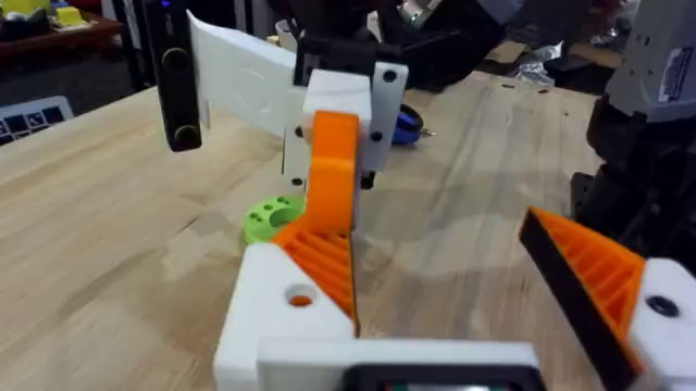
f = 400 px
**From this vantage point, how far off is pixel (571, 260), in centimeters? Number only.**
16.7

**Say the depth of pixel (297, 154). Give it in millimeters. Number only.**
251

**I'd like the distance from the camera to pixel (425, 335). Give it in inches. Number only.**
13.0

